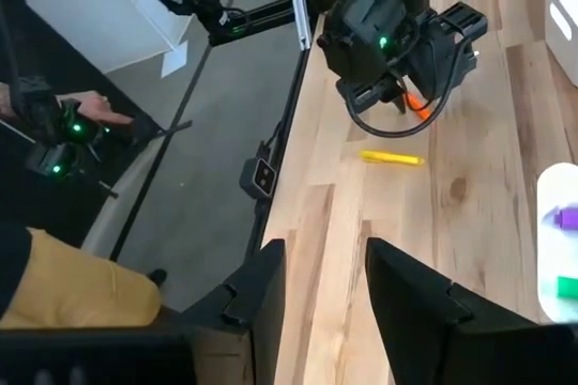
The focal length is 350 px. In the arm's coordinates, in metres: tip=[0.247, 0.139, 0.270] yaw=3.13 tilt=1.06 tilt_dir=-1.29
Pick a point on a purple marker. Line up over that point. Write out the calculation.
Purple marker: at (574, 218)
Going straight down, the gripper lands at: (452, 376)
Gap right in the picture ≈ 0.138 m
Gap up in the picture ≈ 0.118 m
Picture right, in the arm's axes = (cos(yaw), sin(yaw)) = (cos(3.13), sin(3.13)) = (-1.000, 0.012)
Picture up, in the arm's axes = (-sin(yaw), cos(yaw)) = (-0.012, -1.000)
Move = gap right * picture right + gap up * picture up = 0.138 * (-1.000, 0.012) + 0.118 * (-0.012, -1.000) = (-0.139, -0.116) m
New position = tip + move = (0.247, 0.139) + (-0.139, -0.116) = (0.108, 0.023) m
Length of the move = sqrt((-0.139)^2 + (-0.116)^2) = 0.181 m
Lined up already (within 0.02 m)? 0.181 >= 0.02, so no
